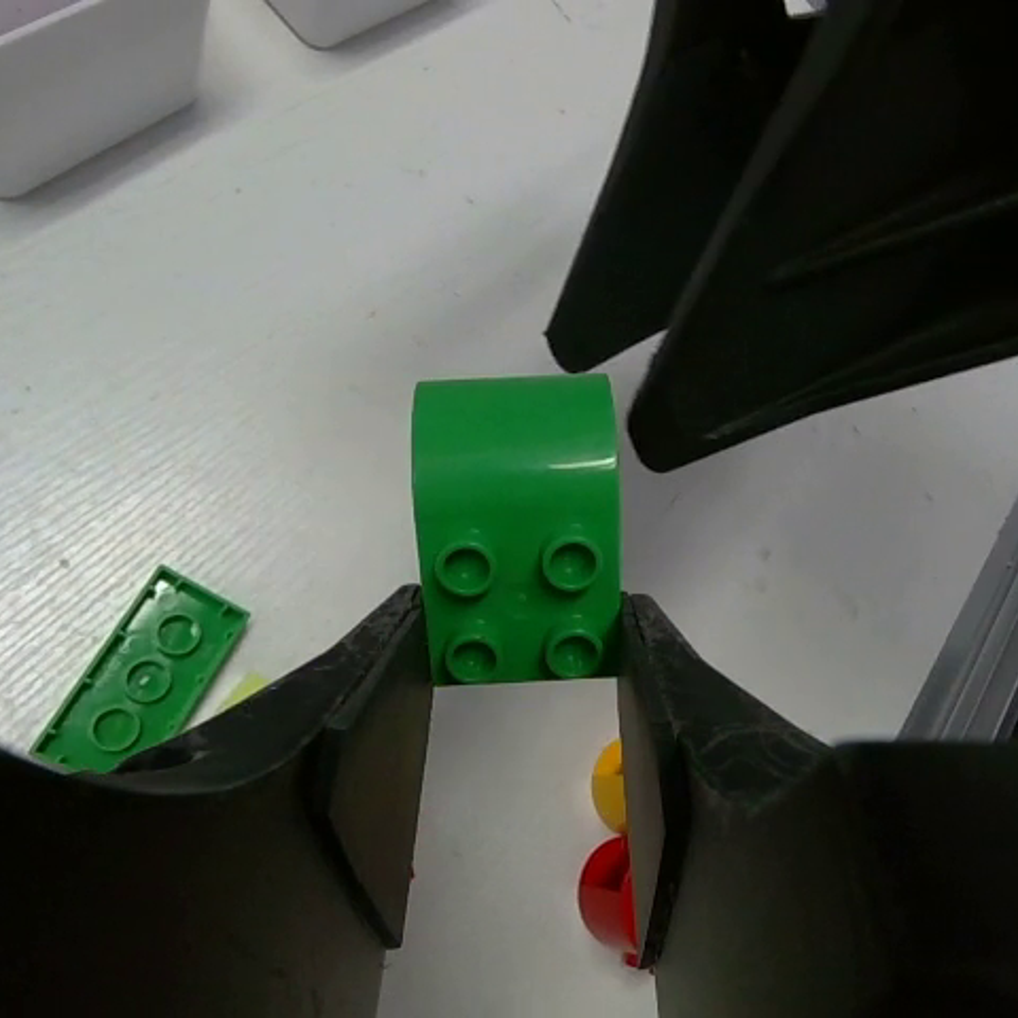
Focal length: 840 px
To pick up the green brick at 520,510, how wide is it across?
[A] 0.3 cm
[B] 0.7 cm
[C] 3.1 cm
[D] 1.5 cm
C
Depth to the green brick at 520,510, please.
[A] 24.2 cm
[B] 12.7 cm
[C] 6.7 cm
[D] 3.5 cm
B
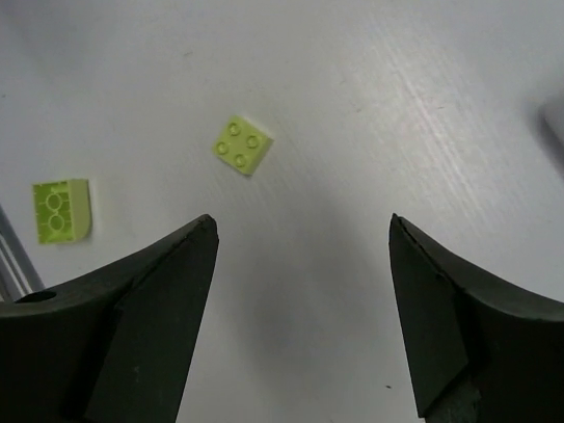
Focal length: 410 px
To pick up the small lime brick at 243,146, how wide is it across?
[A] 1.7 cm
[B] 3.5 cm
B
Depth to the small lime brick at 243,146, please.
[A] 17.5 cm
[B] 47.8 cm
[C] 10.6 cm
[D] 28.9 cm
D
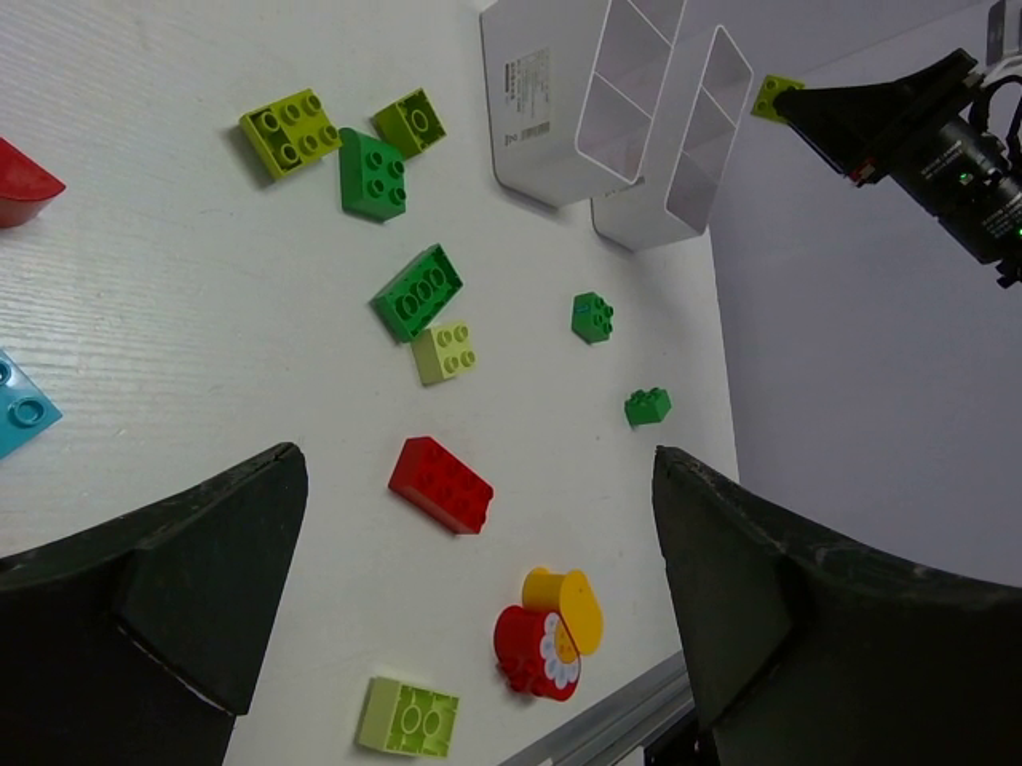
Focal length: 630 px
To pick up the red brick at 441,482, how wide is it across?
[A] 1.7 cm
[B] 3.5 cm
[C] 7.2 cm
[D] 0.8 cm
B
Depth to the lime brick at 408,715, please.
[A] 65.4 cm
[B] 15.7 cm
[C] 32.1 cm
C
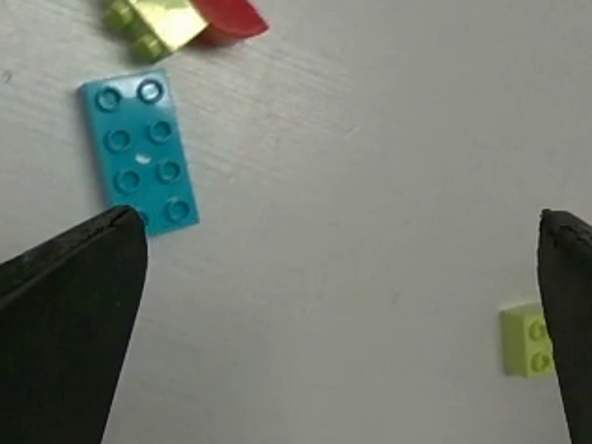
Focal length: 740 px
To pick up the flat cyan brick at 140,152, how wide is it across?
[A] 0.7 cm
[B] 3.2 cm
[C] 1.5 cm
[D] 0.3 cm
B
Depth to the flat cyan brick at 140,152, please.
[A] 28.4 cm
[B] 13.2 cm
A
